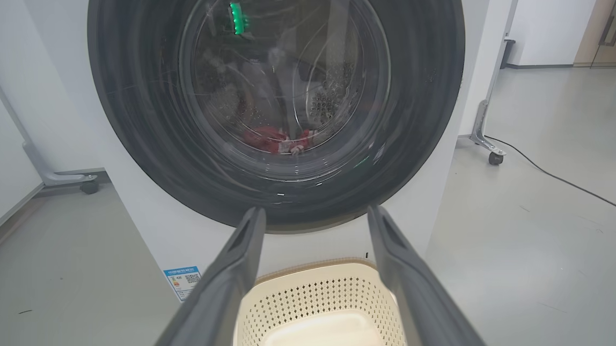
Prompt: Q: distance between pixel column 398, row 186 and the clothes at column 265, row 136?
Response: Approximately 23.8 cm

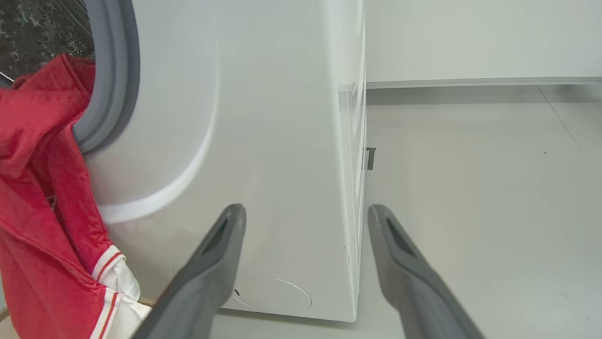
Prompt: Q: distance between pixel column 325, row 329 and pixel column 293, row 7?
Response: Approximately 38.0 cm

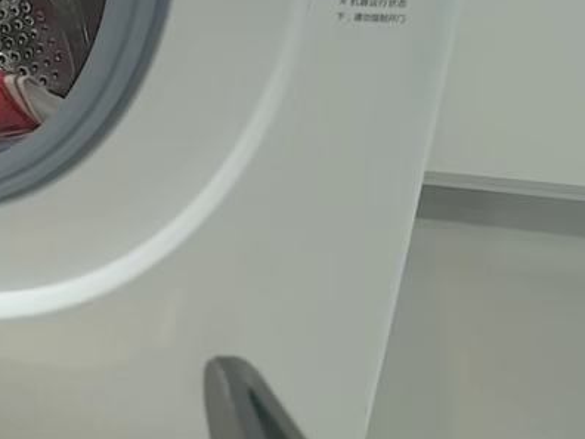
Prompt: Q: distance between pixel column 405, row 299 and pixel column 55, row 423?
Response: Approximately 49.8 cm

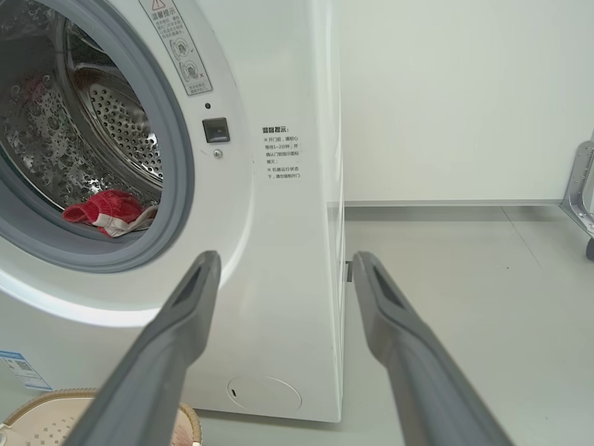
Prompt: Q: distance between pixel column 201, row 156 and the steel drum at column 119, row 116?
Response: Approximately 46.3 cm

